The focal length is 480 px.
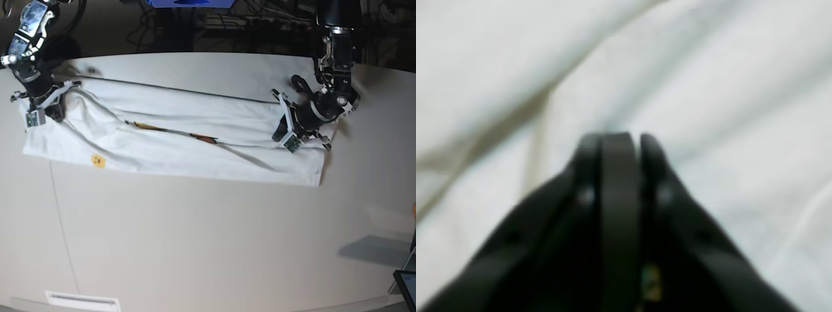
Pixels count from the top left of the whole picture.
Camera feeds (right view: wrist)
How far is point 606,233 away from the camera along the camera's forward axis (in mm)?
96

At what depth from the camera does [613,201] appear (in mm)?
97

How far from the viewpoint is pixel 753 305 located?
2.77 inches

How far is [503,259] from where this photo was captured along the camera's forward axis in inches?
3.16

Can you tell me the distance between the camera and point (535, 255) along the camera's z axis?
0.084 m

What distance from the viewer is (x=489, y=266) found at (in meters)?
0.078

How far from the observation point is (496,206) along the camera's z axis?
13.8 centimetres

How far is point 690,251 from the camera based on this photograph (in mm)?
84
